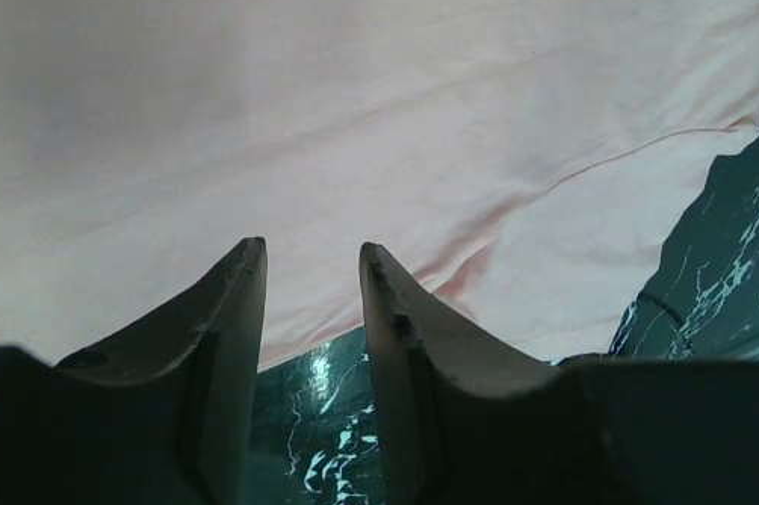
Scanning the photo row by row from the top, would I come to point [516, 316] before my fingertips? No.
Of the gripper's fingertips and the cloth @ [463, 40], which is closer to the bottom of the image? The gripper's fingertips.
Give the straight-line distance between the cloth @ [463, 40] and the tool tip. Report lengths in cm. 11.3 centimeters.
